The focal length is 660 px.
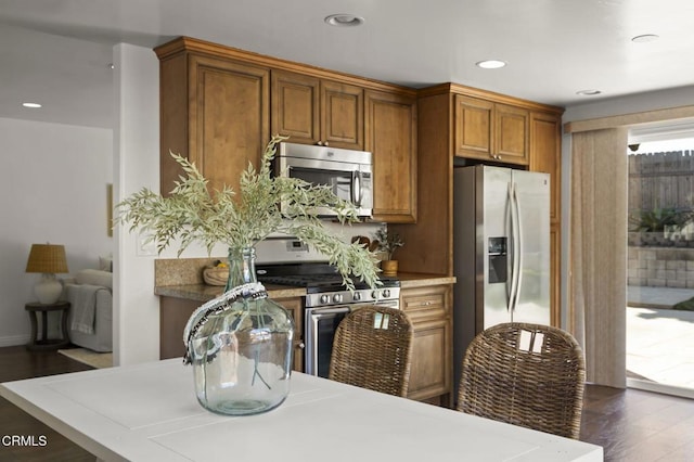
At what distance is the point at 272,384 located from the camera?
64.5 inches

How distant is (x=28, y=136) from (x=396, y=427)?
666cm

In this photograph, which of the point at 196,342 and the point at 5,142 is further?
the point at 5,142

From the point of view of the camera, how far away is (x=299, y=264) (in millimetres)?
4559

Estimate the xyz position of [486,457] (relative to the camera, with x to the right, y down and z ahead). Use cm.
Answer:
(29, 47, 136)

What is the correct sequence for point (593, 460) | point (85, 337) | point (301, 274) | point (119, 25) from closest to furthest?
point (593, 460) → point (119, 25) → point (301, 274) → point (85, 337)

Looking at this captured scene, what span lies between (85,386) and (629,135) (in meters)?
4.68

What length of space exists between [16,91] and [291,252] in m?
2.84

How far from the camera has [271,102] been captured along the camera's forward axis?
400 centimetres

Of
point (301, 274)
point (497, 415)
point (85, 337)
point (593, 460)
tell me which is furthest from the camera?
point (85, 337)

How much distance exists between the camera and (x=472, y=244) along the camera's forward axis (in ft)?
15.2

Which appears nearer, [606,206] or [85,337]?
[606,206]

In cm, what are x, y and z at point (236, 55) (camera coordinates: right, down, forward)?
(-64, -101, 381)

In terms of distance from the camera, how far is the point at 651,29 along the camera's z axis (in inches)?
134

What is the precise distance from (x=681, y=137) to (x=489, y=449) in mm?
4452

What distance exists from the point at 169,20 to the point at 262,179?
200 cm

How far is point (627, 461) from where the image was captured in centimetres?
350

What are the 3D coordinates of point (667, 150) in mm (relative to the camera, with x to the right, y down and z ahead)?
(2498, -630, 5133)

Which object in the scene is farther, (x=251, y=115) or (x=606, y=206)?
(x=606, y=206)

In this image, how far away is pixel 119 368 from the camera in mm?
2197

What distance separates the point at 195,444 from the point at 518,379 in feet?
3.13

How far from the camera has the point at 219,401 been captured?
1.61m

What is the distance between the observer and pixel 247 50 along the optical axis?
382 centimetres
